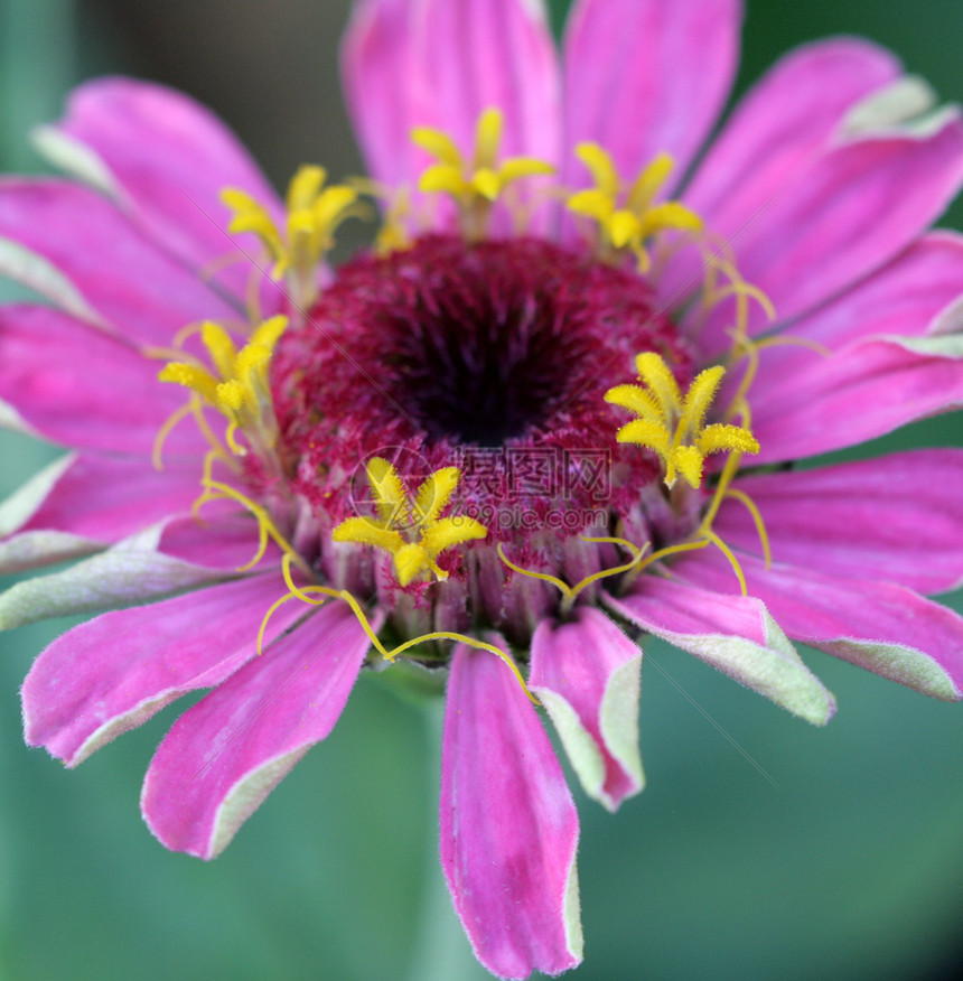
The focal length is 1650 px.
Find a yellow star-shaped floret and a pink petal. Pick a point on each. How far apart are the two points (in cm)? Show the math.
Yellow star-shaped floret: pixel (410, 521), depth ≈ 7.7 cm
Pink petal: pixel (143, 662), depth ≈ 7.6 cm
Gap in the image plane ≈ 1.4 cm
Depth gap = 7.7 - 7.6 = 0.1 cm
Straight-line distance = √(gap in the image plane² + depth gap²) = √(1.4² + 0.1²) = 1.4 cm
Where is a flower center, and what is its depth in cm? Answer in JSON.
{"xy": [465, 353], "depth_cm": 8.9}
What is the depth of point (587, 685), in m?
0.073
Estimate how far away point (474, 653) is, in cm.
7.9
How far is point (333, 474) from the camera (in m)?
0.083
